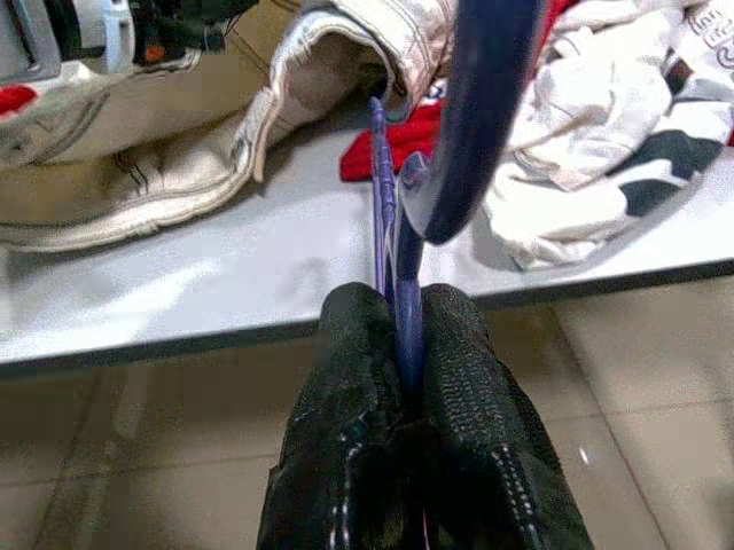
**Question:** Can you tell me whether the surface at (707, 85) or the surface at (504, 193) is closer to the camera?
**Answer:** the surface at (504, 193)

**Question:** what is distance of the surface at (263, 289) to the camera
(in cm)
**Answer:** about 25.6 centimeters

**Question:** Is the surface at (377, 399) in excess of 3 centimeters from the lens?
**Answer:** yep

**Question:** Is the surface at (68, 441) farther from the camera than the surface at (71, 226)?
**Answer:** yep

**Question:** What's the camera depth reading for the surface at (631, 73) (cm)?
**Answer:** about 26.7 centimeters

